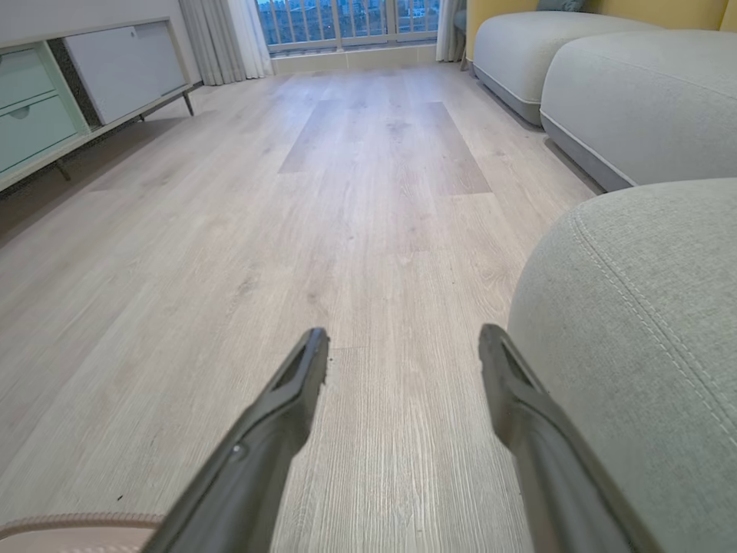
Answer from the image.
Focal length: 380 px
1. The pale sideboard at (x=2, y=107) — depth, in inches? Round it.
50 in.
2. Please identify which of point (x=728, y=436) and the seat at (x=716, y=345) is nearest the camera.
Point (x=728, y=436).
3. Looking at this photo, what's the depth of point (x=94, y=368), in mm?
773 mm.
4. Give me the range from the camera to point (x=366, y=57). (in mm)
3403 mm.
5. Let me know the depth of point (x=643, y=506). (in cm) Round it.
20 cm.
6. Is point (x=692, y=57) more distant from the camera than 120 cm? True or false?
False.
